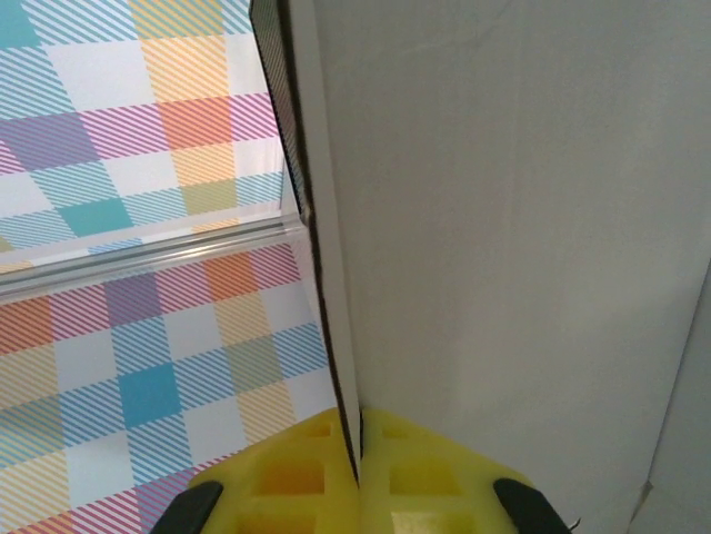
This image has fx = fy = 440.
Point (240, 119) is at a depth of 0.594m.
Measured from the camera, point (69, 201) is 0.626m away.
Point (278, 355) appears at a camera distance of 0.780m.
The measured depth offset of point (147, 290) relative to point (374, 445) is 0.709m.
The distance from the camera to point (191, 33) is 0.460m.
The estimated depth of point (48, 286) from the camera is 0.746m.
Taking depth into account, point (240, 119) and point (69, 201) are 0.280m apart.
